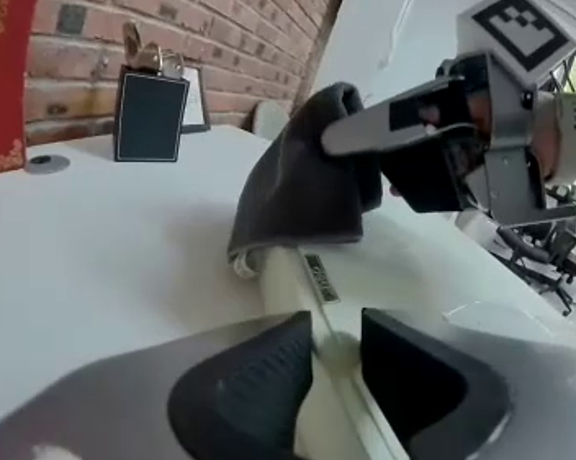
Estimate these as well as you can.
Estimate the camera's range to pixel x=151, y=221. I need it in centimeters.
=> ~23.8 centimeters
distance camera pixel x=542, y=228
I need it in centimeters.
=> ~168.9 centimeters
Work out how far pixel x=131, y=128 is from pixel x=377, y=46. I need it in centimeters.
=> ~101.2 centimeters
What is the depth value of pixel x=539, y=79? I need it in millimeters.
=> ~75 millimeters
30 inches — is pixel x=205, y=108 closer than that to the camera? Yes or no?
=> yes
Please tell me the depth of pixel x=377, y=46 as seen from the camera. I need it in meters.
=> ~0.820 meters
